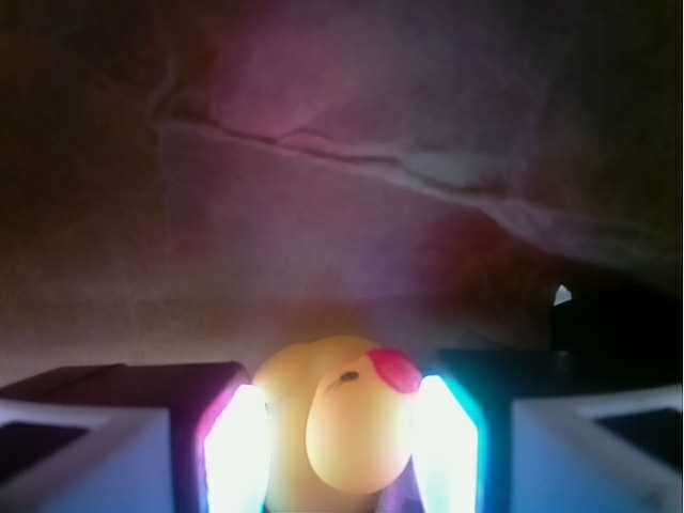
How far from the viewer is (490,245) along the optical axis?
78mm

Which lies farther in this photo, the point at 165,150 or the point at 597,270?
the point at 597,270

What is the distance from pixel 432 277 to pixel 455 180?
2.1cm

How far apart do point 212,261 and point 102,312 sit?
24mm

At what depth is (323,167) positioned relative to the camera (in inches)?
2.67

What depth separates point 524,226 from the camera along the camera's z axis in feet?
0.257

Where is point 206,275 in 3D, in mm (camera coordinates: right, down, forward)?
(-24, 3, 70)

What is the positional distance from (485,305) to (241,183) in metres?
0.061

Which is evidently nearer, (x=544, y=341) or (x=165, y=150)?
(x=165, y=150)

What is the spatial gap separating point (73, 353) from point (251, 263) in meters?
0.040

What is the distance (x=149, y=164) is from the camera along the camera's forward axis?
61mm

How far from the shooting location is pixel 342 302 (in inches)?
3.00

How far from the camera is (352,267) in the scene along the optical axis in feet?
0.245

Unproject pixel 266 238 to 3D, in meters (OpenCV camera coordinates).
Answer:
(-0.012, -0.005, 0.070)

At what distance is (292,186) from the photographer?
0.223ft

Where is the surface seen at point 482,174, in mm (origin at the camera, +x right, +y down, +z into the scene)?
(33, -18, 74)

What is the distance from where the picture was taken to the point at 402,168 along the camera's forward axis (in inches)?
2.78

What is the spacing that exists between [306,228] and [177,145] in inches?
1.10

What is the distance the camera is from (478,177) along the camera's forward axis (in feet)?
0.242
